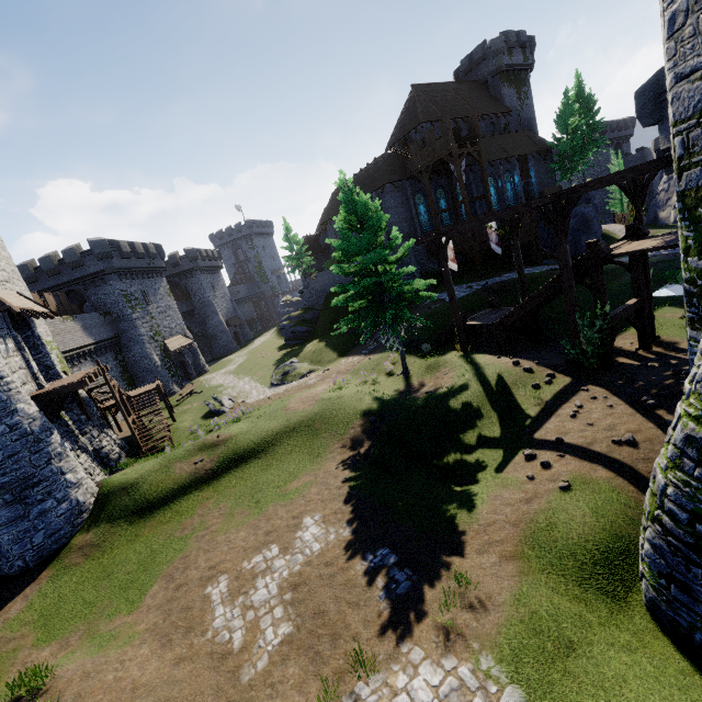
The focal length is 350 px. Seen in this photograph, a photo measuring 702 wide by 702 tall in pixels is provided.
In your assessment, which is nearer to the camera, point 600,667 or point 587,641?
point 600,667

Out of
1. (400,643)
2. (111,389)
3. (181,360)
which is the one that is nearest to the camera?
(400,643)

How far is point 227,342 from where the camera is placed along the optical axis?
186 feet

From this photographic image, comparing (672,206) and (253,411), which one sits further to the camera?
(672,206)

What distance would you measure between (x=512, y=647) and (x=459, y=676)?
102 cm

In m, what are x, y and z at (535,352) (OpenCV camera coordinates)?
(9.84, 0.09, 18.69)

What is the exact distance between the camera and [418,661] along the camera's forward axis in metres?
6.05

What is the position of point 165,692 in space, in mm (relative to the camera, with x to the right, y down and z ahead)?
(-3714, 6825, 7012)

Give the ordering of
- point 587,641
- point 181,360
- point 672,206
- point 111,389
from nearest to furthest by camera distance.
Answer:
point 587,641
point 111,389
point 181,360
point 672,206

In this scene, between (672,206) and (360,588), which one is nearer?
(360,588)

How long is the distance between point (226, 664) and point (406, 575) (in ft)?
14.0

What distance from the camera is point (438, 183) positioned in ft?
122

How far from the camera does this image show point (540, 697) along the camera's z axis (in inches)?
202

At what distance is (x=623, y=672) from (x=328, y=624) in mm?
5242

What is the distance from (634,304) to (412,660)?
1597 centimetres

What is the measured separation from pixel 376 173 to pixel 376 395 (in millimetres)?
26641

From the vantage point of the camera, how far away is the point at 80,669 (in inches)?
317

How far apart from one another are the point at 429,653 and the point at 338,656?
1879 mm

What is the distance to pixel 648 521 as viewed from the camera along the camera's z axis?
567 cm

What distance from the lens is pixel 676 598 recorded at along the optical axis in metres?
5.31

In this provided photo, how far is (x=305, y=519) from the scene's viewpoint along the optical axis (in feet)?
37.6

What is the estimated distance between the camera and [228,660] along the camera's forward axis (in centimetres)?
755

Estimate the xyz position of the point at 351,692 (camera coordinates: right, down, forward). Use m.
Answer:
(0.01, 5.83, 5.98)
